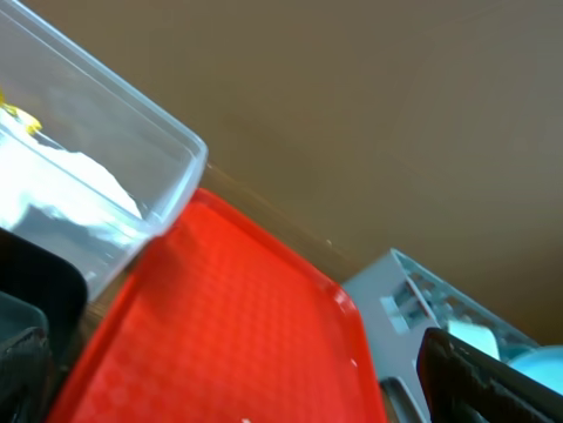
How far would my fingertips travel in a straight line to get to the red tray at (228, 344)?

262 mm

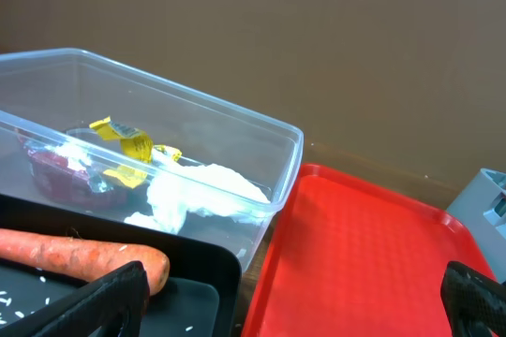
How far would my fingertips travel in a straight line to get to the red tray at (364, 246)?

318 mm

